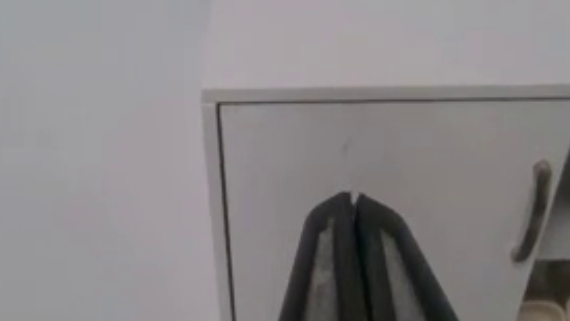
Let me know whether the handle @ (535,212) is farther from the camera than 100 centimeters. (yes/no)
No

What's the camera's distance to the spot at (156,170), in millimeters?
742 millimeters

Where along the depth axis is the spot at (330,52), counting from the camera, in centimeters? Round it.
44 centimeters

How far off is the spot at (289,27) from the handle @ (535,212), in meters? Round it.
0.21 meters

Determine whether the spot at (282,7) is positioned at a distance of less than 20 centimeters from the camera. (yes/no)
No

